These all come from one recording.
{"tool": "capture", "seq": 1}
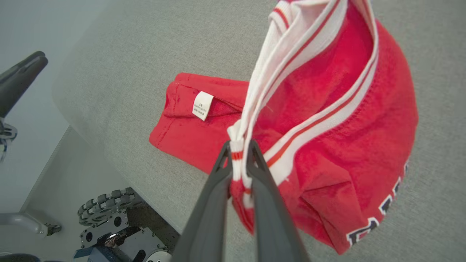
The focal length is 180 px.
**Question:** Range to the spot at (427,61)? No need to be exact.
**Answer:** ~19 cm

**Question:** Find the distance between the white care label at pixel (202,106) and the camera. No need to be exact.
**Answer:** ~21 cm

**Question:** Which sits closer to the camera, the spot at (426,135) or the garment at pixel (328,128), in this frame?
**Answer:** the garment at pixel (328,128)

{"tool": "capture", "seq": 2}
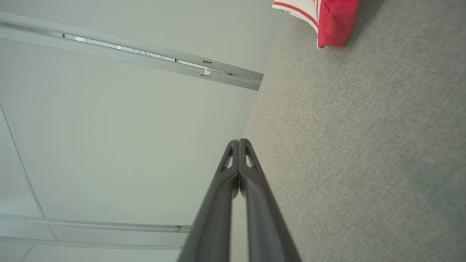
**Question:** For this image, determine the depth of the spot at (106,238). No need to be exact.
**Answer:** ~108 cm

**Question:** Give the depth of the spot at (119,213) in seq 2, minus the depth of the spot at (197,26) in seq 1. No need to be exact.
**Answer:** 72 cm

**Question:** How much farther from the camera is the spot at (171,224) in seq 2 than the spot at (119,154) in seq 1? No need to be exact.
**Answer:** 84 cm

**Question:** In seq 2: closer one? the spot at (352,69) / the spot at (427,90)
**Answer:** the spot at (427,90)

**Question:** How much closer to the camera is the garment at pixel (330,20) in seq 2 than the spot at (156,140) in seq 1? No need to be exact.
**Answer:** 9 cm

